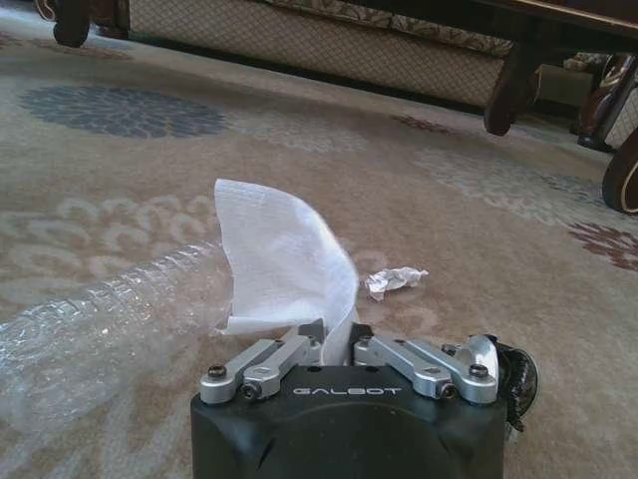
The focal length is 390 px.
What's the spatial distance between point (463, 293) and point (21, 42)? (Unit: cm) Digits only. 143.0
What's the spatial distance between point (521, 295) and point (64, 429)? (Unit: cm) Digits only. 41.7
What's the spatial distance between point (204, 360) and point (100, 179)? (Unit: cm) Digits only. 32.0
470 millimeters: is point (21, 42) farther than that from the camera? yep
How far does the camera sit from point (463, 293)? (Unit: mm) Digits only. 400
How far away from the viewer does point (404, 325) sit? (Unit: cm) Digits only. 33.6
